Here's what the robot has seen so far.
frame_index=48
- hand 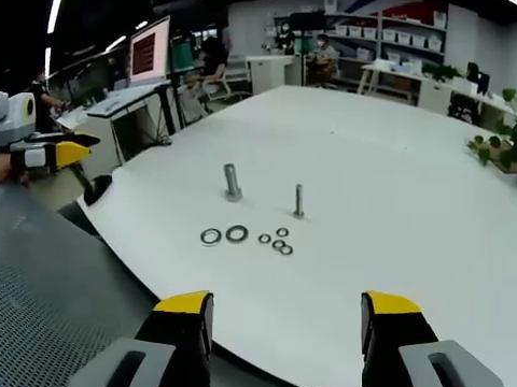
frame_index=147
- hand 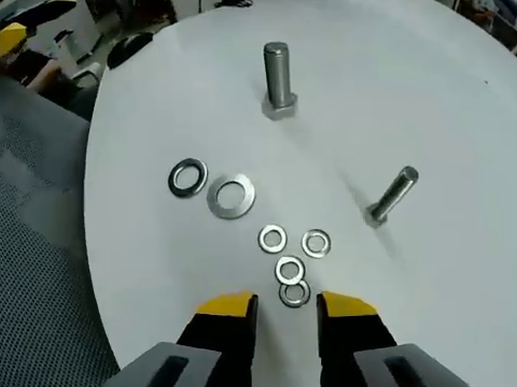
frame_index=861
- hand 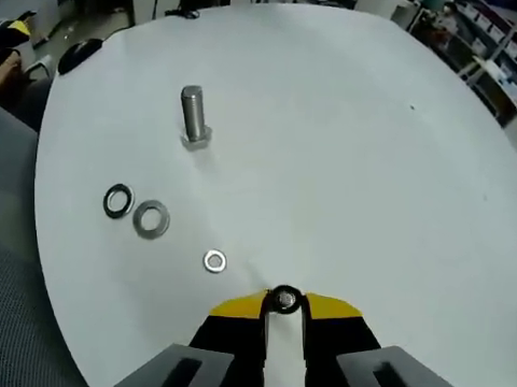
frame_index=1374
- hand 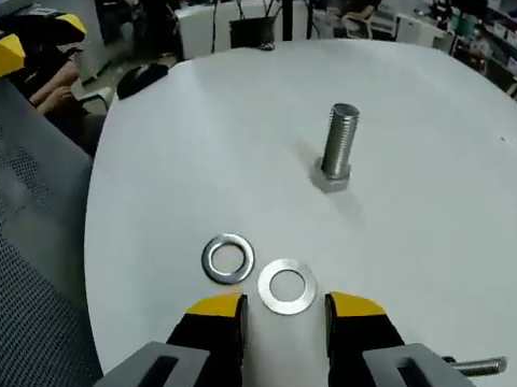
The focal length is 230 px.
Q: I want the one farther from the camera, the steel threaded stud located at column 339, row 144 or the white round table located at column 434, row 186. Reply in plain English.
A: I'd go with the white round table.
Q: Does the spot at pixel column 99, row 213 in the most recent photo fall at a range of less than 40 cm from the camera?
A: Yes
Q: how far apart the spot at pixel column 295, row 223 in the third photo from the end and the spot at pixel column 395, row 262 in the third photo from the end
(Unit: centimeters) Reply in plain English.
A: approx 7.4 cm
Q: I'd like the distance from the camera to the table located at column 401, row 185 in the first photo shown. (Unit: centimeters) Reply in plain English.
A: The table located at column 401, row 185 in the first photo shown sits about 41.0 cm away.
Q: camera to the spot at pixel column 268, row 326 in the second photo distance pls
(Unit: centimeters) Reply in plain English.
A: Maybe 12.3 cm.
